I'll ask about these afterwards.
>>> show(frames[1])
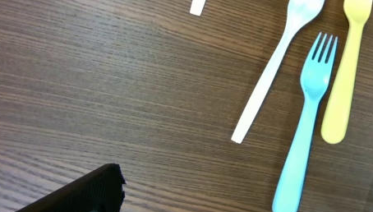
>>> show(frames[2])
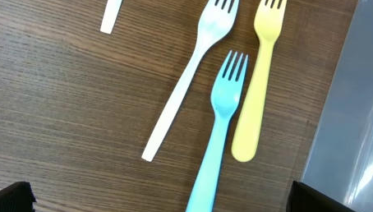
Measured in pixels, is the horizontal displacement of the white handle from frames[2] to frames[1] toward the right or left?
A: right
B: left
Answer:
A
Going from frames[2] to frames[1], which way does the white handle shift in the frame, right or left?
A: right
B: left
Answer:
A
